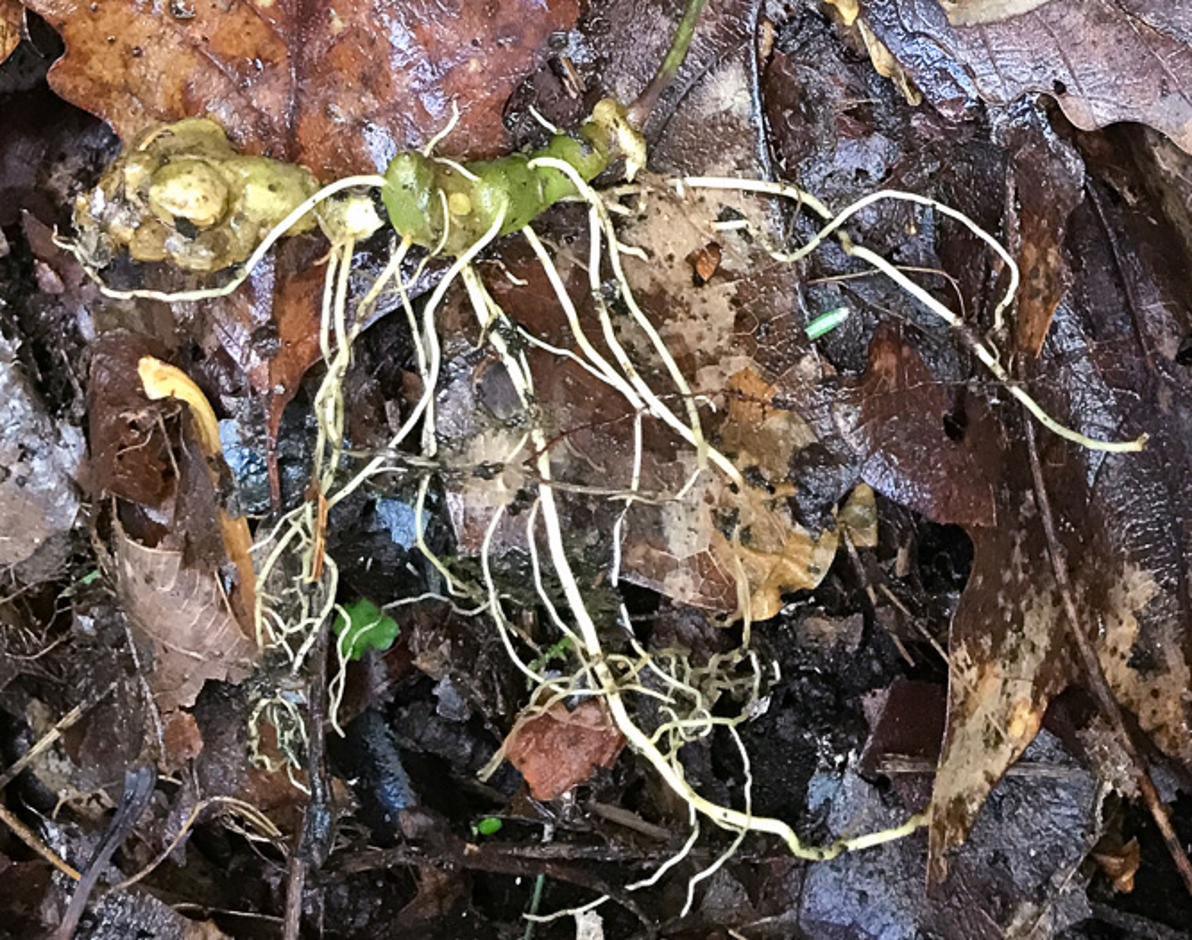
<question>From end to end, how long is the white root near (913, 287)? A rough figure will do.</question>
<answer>Roughly 9 cm.</answer>
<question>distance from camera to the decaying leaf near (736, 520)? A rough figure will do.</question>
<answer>Roughly 27 cm.</answer>
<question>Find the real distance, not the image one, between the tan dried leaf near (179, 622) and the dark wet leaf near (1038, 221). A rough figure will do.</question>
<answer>Roughly 16 cm.</answer>
